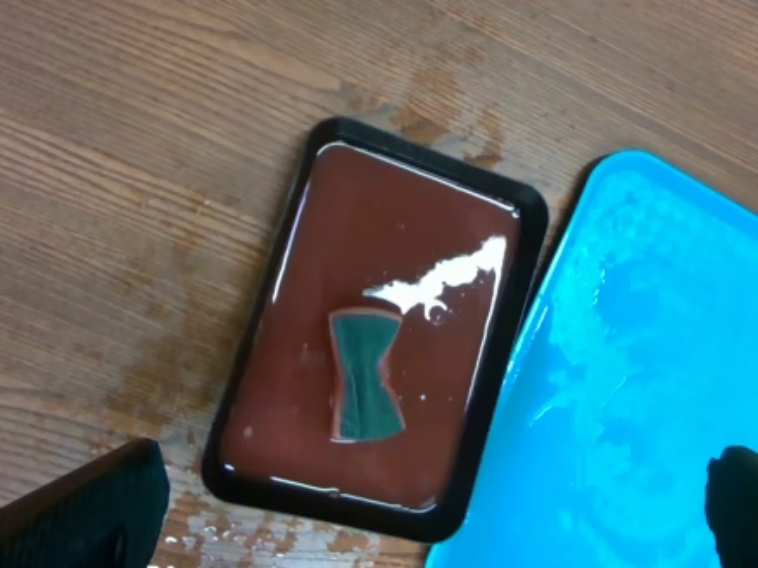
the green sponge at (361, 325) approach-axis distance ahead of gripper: 29.0 cm
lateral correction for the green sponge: Left
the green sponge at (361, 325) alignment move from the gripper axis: Left by 5.9 cm, down by 14.9 cm
